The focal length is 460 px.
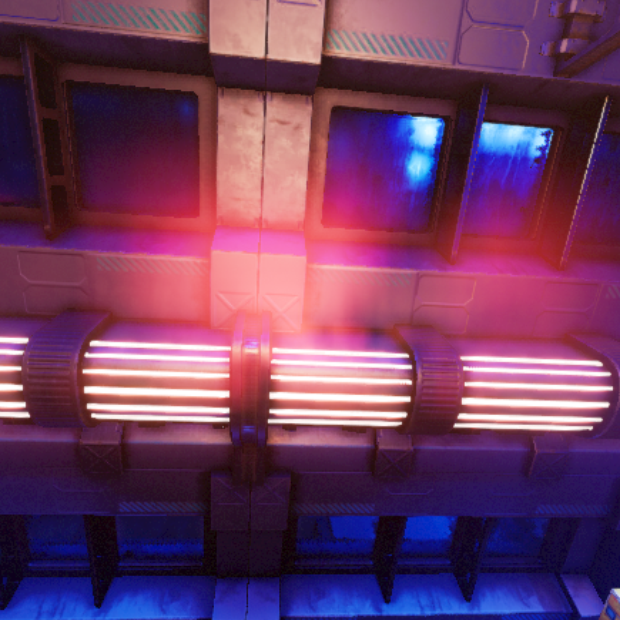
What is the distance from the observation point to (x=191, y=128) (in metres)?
4.61

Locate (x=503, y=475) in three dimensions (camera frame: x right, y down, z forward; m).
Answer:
(2.31, 1.98, 5.29)

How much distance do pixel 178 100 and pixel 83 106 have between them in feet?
2.93

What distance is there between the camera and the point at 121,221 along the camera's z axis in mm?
4626

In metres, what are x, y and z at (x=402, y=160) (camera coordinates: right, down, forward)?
(0.95, -1.52, 4.85)

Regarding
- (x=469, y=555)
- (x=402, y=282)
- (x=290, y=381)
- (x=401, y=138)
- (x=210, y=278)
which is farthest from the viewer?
(x=469, y=555)

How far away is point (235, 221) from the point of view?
4600 millimetres

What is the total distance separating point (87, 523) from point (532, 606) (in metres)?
6.07

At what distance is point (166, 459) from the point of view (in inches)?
191

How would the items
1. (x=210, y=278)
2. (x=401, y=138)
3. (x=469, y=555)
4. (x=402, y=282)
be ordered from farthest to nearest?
(x=469, y=555) > (x=401, y=138) > (x=402, y=282) > (x=210, y=278)

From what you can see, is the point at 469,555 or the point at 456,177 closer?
the point at 456,177

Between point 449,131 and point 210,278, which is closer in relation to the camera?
point 210,278

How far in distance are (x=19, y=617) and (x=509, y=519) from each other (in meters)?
6.69

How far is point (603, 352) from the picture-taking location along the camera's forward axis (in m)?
4.25

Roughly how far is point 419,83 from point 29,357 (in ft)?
13.2

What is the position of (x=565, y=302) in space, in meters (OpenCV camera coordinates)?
(2.61, -0.05, 4.69)

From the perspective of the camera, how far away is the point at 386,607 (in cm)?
593

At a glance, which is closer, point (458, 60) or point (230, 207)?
point (458, 60)

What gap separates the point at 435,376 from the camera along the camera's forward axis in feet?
12.5

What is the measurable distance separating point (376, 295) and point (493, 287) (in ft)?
3.86

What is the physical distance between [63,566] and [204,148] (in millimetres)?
5710

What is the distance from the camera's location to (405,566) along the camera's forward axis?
633 centimetres

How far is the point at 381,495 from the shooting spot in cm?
524
